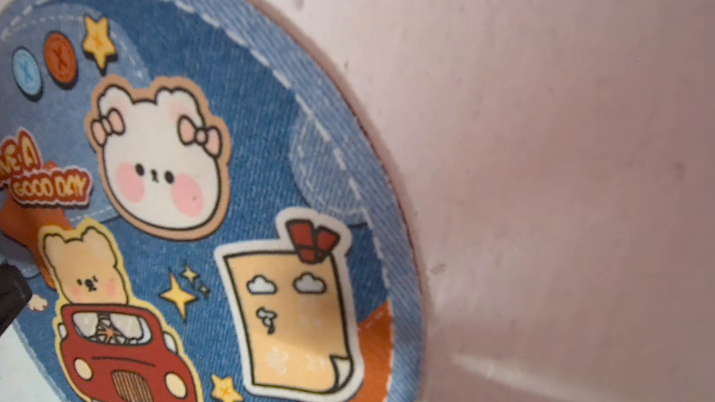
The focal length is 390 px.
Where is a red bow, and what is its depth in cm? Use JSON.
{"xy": [314, 242], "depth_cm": 10.3}
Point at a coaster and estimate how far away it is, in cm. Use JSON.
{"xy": [181, 193], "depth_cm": 11.6}
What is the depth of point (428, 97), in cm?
8.1
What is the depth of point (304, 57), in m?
0.089
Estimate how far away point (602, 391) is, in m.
0.085
